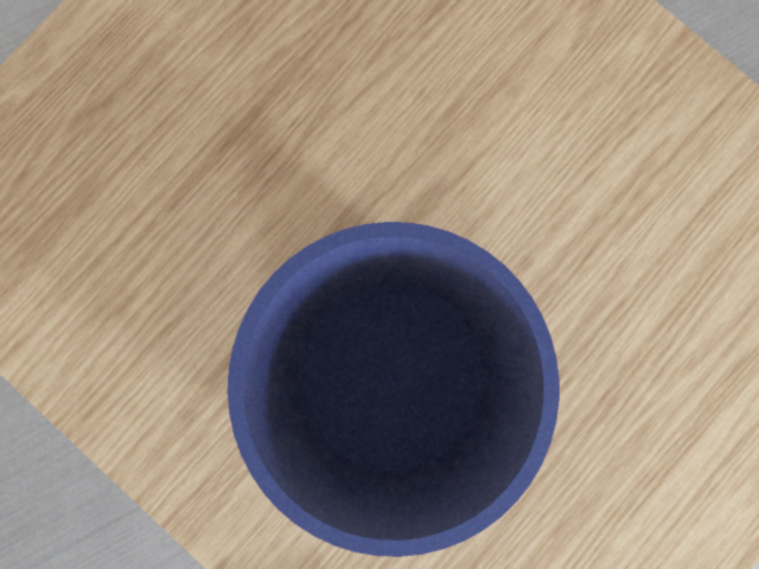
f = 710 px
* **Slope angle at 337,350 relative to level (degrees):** 0
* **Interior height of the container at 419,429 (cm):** 9.4
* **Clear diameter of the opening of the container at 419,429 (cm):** 8.7
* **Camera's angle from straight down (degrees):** 6
